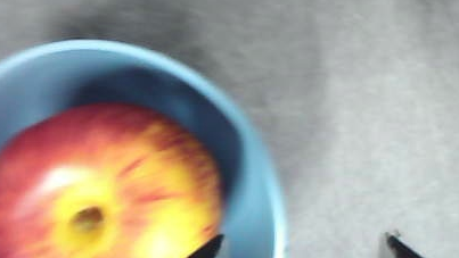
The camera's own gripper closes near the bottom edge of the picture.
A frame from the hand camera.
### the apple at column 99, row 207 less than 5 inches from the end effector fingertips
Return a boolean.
true

